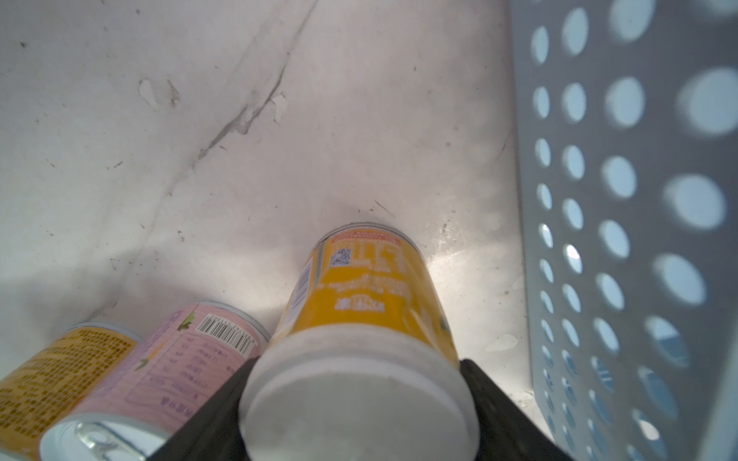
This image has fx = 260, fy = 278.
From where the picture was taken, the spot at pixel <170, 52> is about 0.102 metres away.
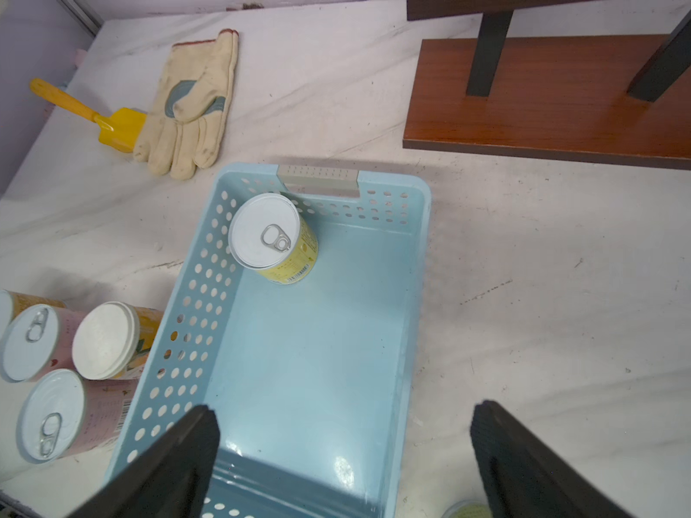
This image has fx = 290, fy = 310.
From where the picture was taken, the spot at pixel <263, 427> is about 0.286 metres away.
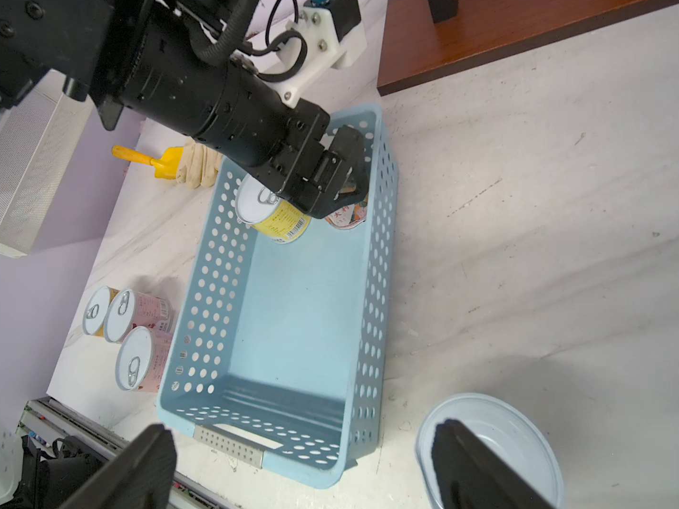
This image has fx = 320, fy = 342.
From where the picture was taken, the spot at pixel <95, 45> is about 0.133 metres away.
